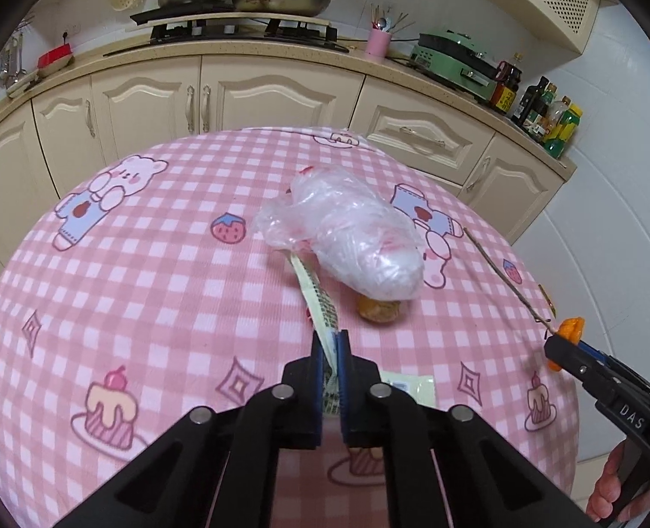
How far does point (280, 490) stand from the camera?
90 millimetres

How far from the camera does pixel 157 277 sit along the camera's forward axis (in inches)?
5.66

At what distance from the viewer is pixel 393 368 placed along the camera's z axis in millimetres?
143

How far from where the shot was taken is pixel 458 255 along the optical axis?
0.224 m

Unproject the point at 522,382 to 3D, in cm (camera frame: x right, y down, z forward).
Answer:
(15.8, 9.3, 15.2)

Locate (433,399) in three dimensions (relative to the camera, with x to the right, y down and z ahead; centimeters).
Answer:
(6.6, 8.1, 13.5)

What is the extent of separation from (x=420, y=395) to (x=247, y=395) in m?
0.097

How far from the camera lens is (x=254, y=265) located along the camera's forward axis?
0.547ft

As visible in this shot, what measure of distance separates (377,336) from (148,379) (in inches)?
5.31

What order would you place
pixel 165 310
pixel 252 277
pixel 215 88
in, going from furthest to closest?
pixel 215 88, pixel 252 277, pixel 165 310

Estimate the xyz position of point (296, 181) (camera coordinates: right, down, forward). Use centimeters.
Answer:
(-1.9, -5.3, 16.4)

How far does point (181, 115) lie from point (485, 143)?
2.828 feet

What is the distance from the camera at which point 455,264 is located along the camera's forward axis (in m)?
0.214

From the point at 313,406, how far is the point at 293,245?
0.284 ft

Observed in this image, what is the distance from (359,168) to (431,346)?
20.0 centimetres

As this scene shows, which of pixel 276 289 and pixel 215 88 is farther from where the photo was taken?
pixel 215 88

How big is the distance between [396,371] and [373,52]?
3.379 feet

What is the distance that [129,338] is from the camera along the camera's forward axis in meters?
0.115

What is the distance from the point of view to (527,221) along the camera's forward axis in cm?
82.1

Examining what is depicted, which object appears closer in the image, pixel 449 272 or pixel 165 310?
pixel 165 310

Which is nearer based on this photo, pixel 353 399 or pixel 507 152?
pixel 353 399

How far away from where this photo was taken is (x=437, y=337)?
0.164m

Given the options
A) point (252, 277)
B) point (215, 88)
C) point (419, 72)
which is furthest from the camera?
point (419, 72)
